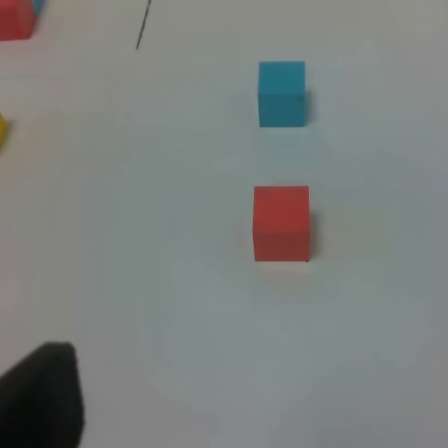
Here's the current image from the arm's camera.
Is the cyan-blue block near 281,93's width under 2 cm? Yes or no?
no

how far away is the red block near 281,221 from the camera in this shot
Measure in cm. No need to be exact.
36

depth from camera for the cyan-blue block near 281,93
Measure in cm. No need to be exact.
44

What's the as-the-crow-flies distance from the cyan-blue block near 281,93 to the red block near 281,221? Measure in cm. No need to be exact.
13

